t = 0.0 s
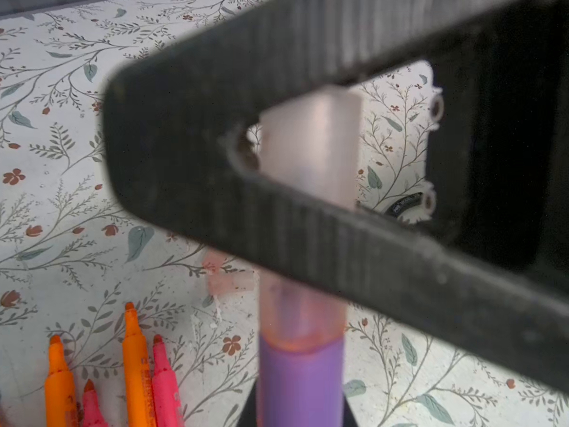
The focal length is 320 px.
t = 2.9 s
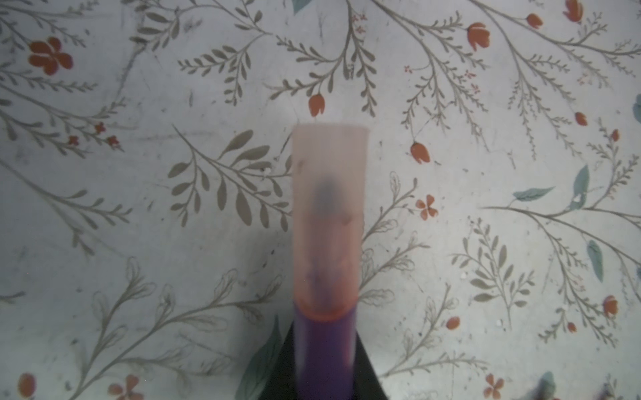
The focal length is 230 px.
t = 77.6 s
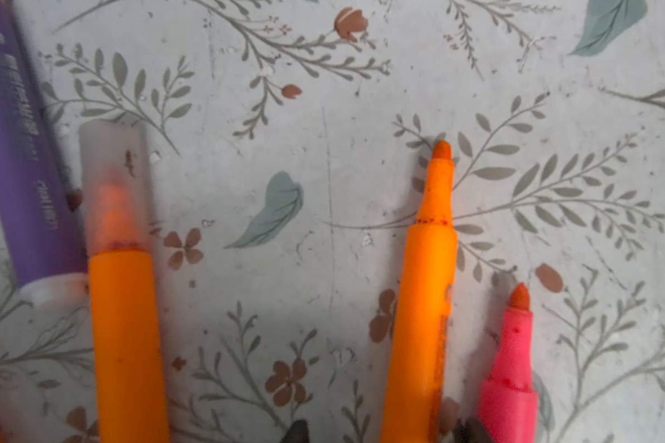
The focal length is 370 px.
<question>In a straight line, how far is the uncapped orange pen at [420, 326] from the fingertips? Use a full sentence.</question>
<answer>The uncapped orange pen at [420, 326] is located 0.028 metres from the end effector's fingertips.</answer>
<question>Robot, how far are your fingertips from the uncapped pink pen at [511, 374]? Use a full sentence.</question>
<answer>The distance from the fingertips to the uncapped pink pen at [511, 374] is 0.037 metres.</answer>
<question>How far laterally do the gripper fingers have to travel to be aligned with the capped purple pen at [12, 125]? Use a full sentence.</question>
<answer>I need to move sideways to line up with the capped purple pen at [12, 125], and the move is 0.107 metres to the left.</answer>
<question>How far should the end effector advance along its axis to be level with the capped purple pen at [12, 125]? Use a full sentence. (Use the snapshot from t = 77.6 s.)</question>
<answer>Depth-wise, along the approach, the capped purple pen at [12, 125] lies in front of the fingers by 0.046 metres.</answer>
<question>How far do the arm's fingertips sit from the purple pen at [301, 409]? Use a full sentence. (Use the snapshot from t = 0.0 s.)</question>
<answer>The distance from the fingertips to the purple pen at [301, 409] is 0.051 metres.</answer>
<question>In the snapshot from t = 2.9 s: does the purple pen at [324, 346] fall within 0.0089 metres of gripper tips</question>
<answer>No.</answer>
